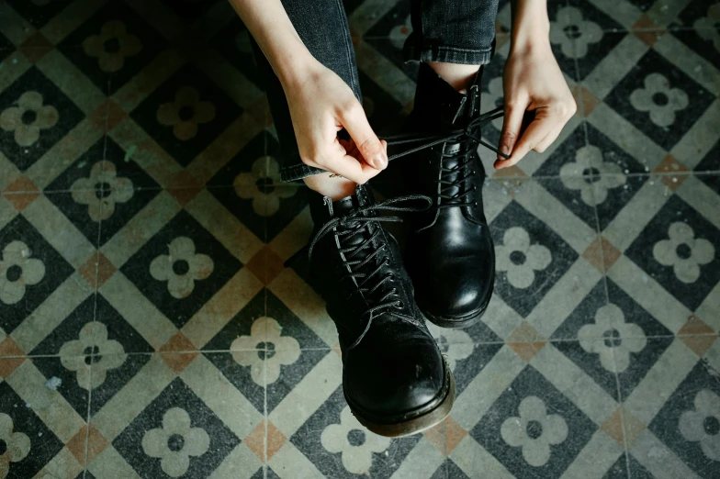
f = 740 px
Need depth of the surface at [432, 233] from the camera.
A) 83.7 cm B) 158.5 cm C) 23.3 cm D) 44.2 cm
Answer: A
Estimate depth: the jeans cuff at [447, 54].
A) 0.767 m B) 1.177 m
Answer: A
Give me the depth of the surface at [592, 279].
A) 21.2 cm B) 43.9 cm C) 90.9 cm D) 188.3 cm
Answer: C
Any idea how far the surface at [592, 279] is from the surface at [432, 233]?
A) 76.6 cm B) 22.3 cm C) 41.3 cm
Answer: B
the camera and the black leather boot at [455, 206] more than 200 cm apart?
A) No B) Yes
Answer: A
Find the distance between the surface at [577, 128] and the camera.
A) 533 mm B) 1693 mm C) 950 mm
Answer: C
